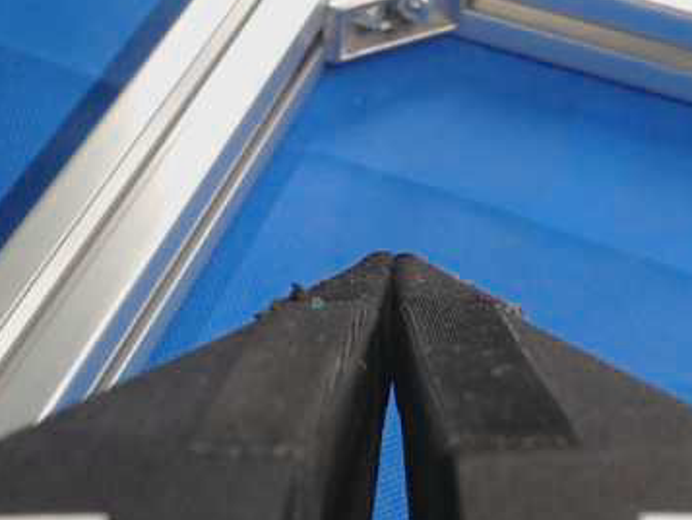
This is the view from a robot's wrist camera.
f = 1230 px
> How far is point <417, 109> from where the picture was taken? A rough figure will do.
Maybe 33 centimeters.
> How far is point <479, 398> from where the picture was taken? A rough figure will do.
Maybe 9 centimeters.
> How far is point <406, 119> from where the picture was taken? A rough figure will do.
Maybe 32 centimeters.
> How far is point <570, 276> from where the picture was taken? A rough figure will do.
Maybe 29 centimeters.
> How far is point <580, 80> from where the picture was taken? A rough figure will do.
Maybe 34 centimeters.
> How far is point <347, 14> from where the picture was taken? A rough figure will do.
Maybe 32 centimeters.
